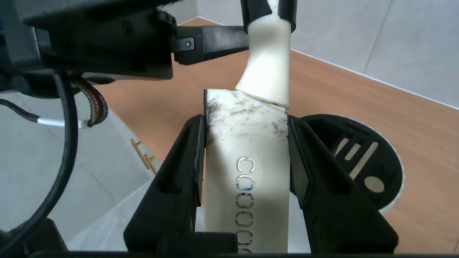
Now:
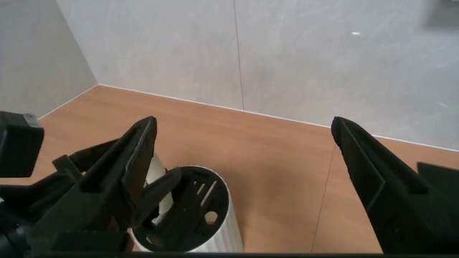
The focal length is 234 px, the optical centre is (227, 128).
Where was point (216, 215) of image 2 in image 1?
[382, 184]
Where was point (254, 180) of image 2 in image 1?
hidden
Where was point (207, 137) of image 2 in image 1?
[315, 94]
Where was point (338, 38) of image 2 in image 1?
out of view
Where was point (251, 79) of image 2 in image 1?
[392, 34]
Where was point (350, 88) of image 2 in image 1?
out of view
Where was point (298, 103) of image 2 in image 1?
[452, 77]
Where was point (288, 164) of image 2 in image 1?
[419, 148]
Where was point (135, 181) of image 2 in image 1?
on the gripper
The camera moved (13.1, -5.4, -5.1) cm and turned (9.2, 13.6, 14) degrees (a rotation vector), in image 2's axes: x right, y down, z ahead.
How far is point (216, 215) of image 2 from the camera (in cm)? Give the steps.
Match in image 1: (382, 184)
Lens distortion: small
With the camera's turn undone = (382, 184) rotated by (-9.2, -13.6, -14) degrees = (328, 185)
Parallax in x = 328 - 216 = 112 px
Pixels from centre = 328 - 227 = 101 px
Depth = (focal length · move right - pixels from centre · move ahead) / parallax = (234 · 13.1 - 101 · (-5.1)) / 112 = (3065.4 - (-515.1)) / 112 = 3580.5 / 112 = 32.0 cm
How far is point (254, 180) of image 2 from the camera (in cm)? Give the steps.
Match in image 1: hidden, so can't triangulate
Depth by eye ≈ 59.3 cm
